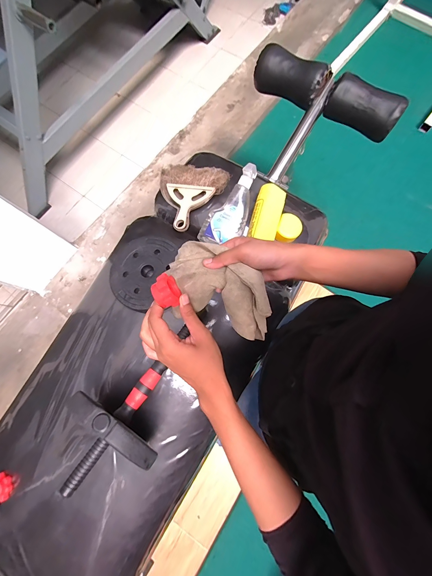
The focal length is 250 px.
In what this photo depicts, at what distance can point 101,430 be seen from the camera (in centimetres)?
38.3

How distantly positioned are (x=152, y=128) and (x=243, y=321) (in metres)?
1.976

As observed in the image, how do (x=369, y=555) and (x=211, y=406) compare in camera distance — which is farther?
(x=211, y=406)

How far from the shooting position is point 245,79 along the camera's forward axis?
1456mm

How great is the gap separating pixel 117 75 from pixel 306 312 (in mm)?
2174

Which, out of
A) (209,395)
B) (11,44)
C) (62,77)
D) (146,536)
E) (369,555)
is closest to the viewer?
(369,555)

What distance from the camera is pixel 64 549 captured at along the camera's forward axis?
495 mm

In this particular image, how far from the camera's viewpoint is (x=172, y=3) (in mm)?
1568

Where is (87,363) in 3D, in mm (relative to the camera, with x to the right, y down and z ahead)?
(-284, 167, 558)

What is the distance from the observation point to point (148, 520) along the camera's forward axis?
530 mm

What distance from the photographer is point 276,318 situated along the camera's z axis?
61.0 centimetres

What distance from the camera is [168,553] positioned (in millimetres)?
1005

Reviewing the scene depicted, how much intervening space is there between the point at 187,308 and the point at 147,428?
36.4 cm

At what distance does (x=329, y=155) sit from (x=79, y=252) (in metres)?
1.364

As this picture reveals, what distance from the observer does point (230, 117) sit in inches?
56.05

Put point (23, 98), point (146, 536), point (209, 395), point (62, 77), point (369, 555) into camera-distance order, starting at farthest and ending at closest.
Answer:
1. point (62, 77)
2. point (23, 98)
3. point (146, 536)
4. point (209, 395)
5. point (369, 555)

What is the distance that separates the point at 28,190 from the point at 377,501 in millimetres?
1876

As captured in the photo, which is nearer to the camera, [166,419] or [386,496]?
[386,496]

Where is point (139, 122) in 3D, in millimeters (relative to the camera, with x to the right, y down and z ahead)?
(-542, -1171, 1787)

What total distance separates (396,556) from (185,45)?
2580mm

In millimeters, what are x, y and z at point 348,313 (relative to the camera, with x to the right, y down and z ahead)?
(189, 36, 362)

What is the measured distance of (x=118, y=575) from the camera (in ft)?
1.686

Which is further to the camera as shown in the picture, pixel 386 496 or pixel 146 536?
pixel 146 536
